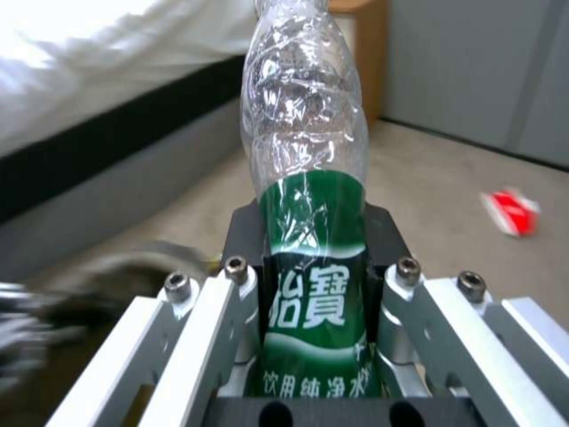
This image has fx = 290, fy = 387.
Operator: distance from camera to the surface at 421,160?
Robot: About 118.2 cm.
Operator: How far would I have to move to get from the surface at 527,43 to the surface at 457,250 in a straight line?
Robot: About 63.7 cm.
Operator: Tell me the distance from the viewpoint to the surface at 457,250.
Robot: About 84.3 cm.
